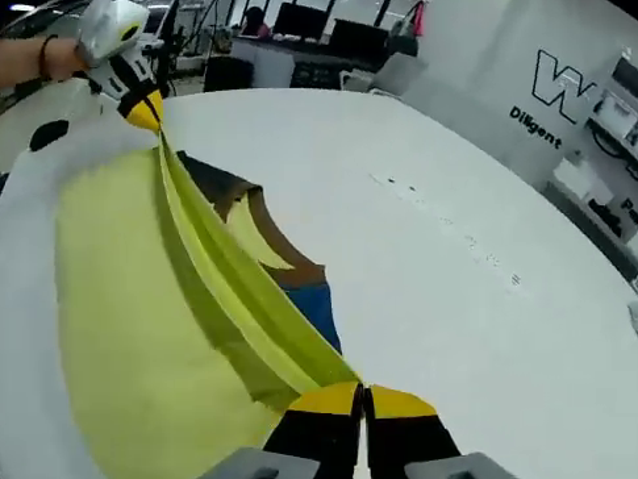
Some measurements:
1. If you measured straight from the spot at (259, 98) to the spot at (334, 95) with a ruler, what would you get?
~258 millimetres.
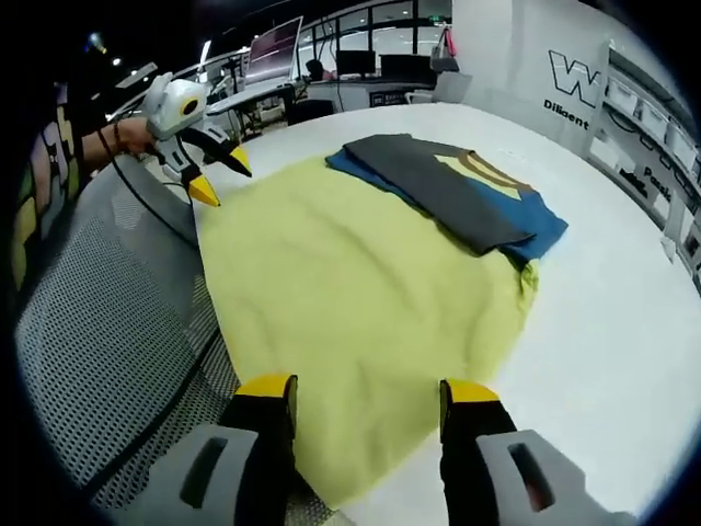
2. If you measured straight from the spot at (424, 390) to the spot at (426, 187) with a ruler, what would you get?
~221 millimetres.
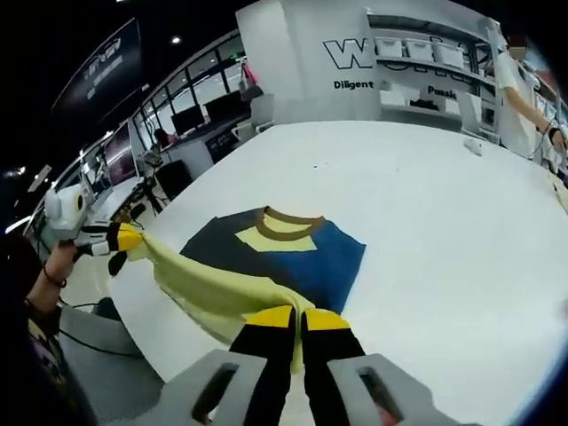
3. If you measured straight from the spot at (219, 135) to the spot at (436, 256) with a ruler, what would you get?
~2375 millimetres.
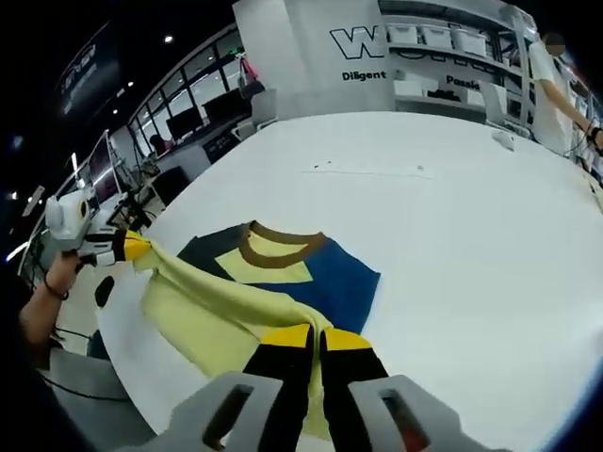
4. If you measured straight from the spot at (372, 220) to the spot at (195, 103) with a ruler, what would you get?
~4607 millimetres.
